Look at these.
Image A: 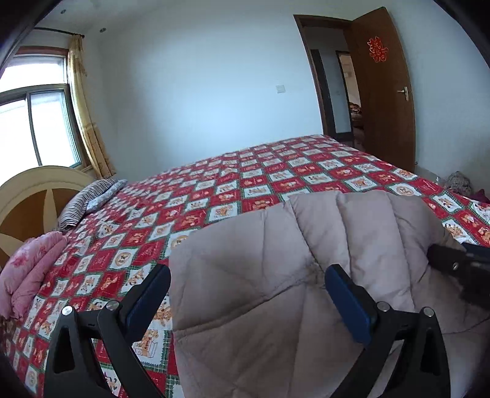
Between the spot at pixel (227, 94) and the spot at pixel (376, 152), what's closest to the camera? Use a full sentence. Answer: In the depth comparison of the spot at pixel (227, 94) and the spot at pixel (376, 152), the closer one is the spot at pixel (227, 94).
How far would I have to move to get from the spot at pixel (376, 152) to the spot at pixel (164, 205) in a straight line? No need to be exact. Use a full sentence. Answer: The vector from the spot at pixel (376, 152) to the spot at pixel (164, 205) has a length of 2.7 meters.
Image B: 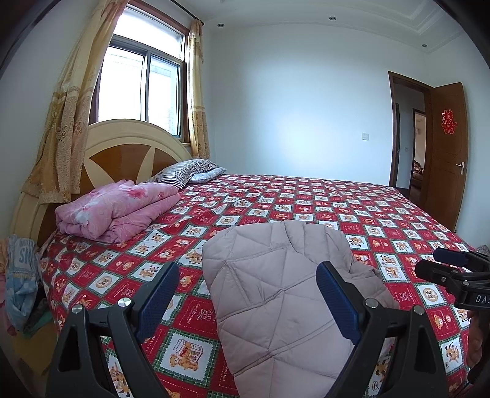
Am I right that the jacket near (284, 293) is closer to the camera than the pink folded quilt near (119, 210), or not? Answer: Yes.
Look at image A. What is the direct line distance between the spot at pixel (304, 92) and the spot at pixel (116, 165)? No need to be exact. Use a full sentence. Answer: The direct distance between the spot at pixel (304, 92) and the spot at pixel (116, 165) works out to 2.4 meters.
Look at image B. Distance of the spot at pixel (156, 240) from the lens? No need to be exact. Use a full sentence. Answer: The depth of the spot at pixel (156, 240) is 0.6 meters.
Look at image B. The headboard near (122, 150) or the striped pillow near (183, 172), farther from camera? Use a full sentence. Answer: Looking at the headboard near (122, 150) and the striped pillow near (183, 172), the one further back is the striped pillow.
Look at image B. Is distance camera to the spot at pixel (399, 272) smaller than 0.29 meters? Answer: No.
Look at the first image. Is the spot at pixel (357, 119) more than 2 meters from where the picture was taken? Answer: Yes.
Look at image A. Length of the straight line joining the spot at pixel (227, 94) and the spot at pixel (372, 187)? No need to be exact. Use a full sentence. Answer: The straight-line distance between the spot at pixel (227, 94) and the spot at pixel (372, 187) is 1.9 meters.
